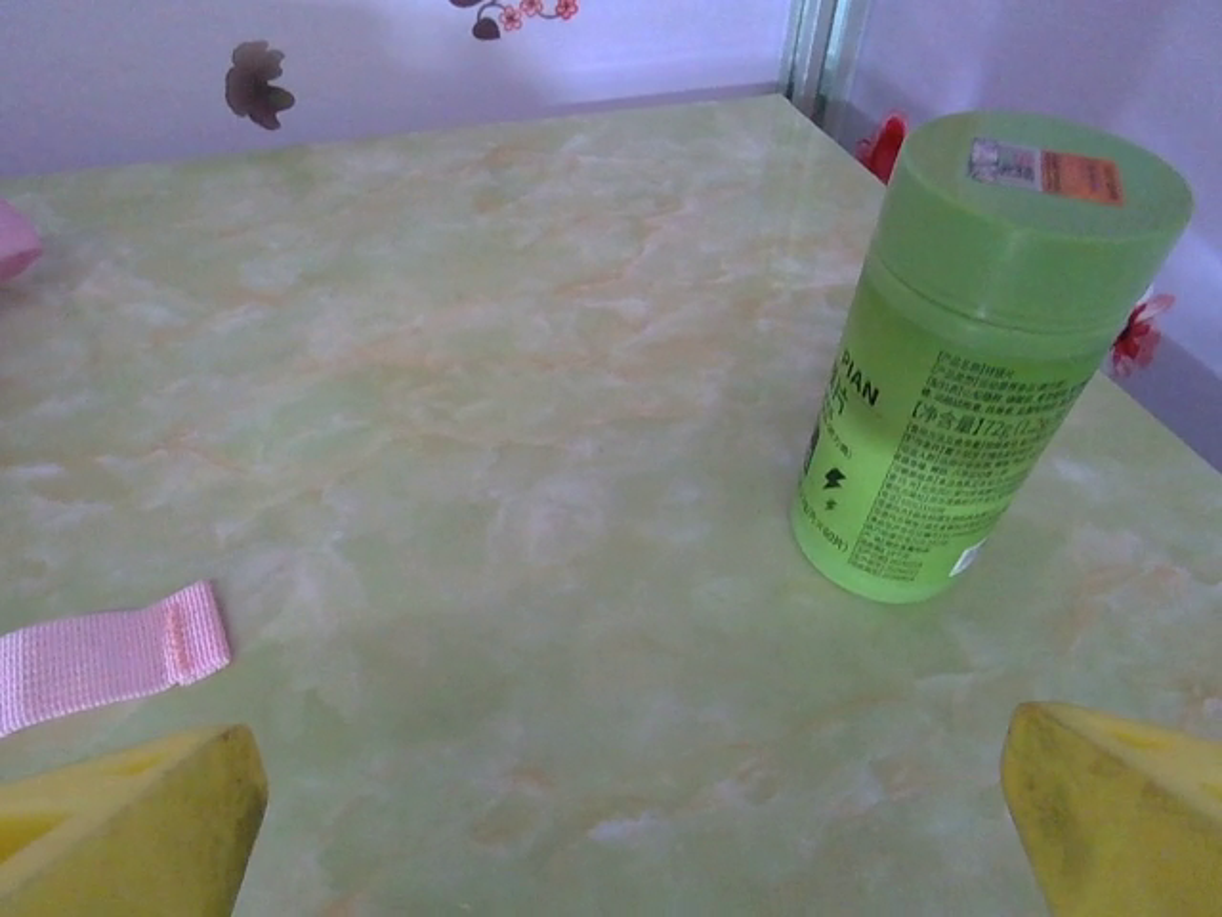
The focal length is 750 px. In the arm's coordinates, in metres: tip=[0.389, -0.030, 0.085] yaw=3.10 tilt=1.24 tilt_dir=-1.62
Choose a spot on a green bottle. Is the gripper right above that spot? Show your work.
Green bottle: pixel (955, 440)
Where the gripper would land: below the picture
Offset right in the picture ≈ 0.067 m
Offset up in the picture ≈ 0.069 m
Picture right, in the arm's axes = (cos(yaw), sin(yaw)) = (cos(3.10), sin(3.10)) = (-0.999, 0.042)
Picture up, in the arm's axes = (-sin(yaw), cos(yaw)) = (-0.042, -0.999)
Move = offset right * picture right + offset up * picture up = 0.067 * (-0.999, 0.042) + 0.069 * (-0.042, -0.999) = (-0.070, -0.066) m
New position = tip + move = (0.389, -0.030) + (-0.070, -0.066) = (0.319, -0.096) m
Length of the move = sqrt((-0.070)^2 + (-0.066)^2) = 0.096 m
Lined up (within 0.02 m)? 0.096 >= 0.02, so no
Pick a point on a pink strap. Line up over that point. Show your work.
Pink strap: pixel (115, 660)
Where the gripper would land: below the picture
Offset right in the picture ≈ -0.123 m
Offset up in the picture ≈ 0.055 m
Picture right, in the arm's axes = (cos(yaw), sin(yaw)) = (cos(3.10), sin(3.10)) = (-0.999, 0.042)
Picture up, in the arm's axes = (-sin(yaw), cos(yaw)) = (-0.042, -0.999)
Move = offset right * picture right + offset up * picture up = -0.123 * (-0.999, 0.042) + 0.055 * (-0.042, -0.999) = (0.121, -0.060) m
New position = tip + move = (0.389, -0.030) + (0.121, -0.060) = (0.510, -0.090) m
Length of the move = sqrt(0.121^2 + (-0.060)^2) = 0.135 m
Lined up already (within 0.02 m)? 0.135 >= 0.02, so no
